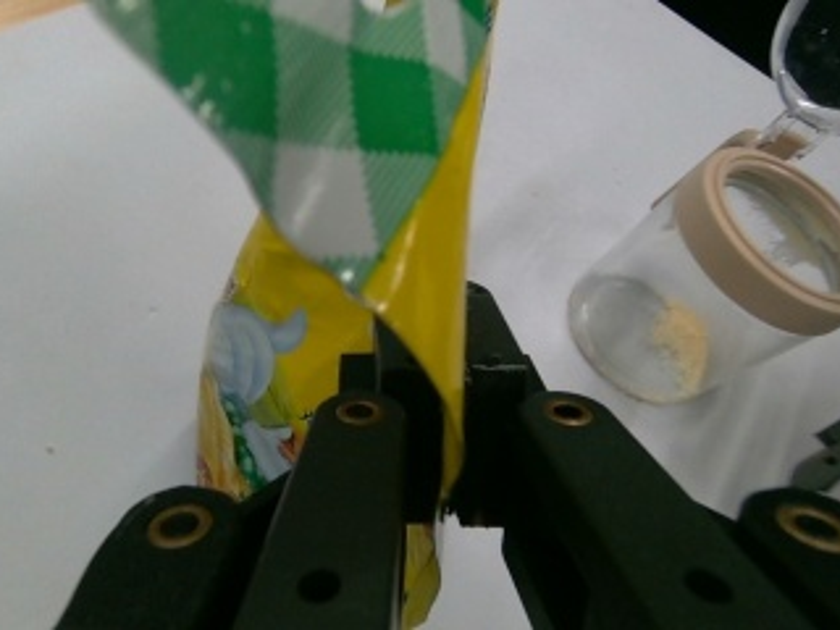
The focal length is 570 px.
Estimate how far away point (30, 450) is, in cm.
18.9
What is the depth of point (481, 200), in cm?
30.8
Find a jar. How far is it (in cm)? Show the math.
Location: (720, 282)
Endpoints: (663, 194), (763, 360)
Apparent size = √((763 − 663)² + (360 − 194)²) = 194 px
Actual size ≈ 7.7 cm
Depth = focal length × actual size ÷ apparent size = 570 × 7.7 ÷ 194 = 22.6 cm
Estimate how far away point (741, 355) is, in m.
0.225
